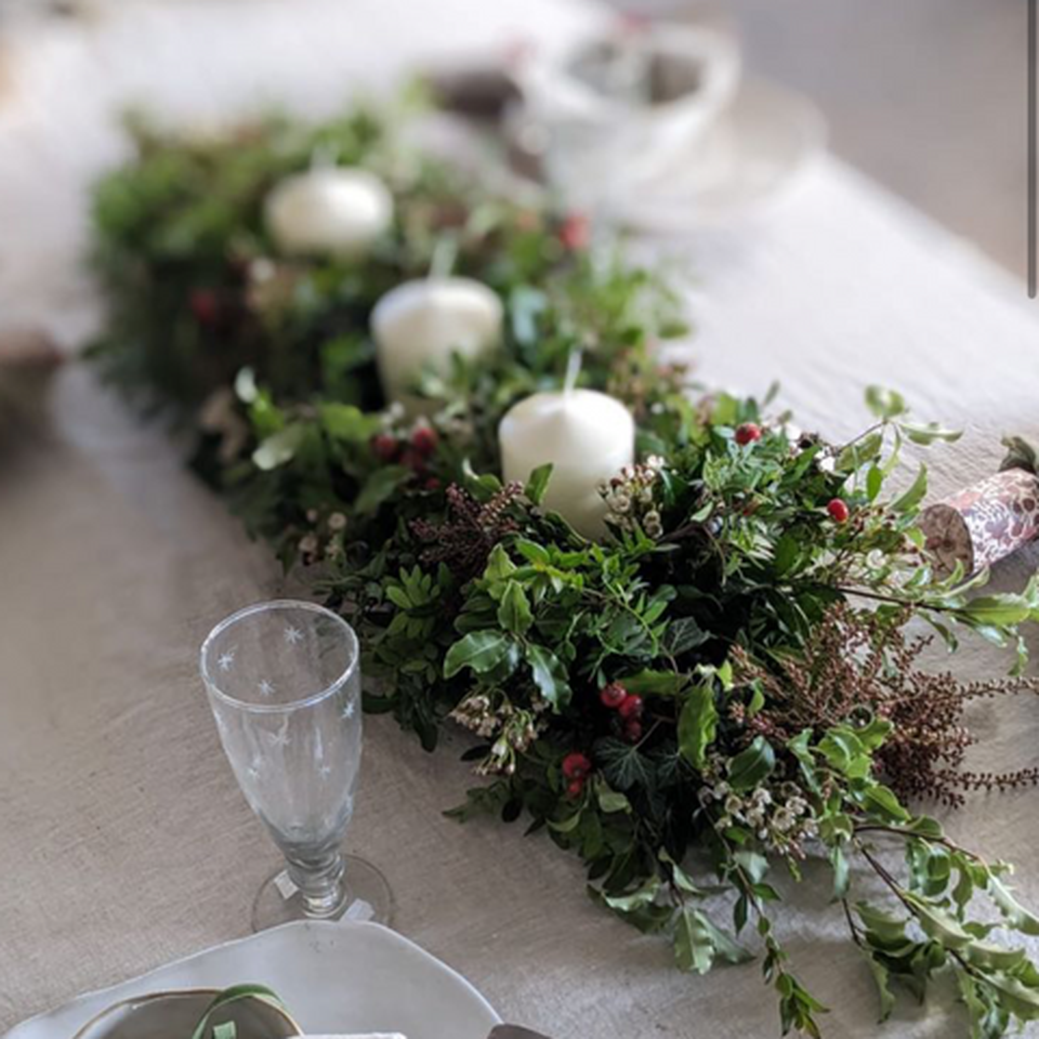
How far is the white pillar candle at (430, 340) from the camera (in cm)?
86.1
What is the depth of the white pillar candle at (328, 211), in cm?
99.8
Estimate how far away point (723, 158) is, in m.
1.10
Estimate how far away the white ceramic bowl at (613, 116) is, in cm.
108.7
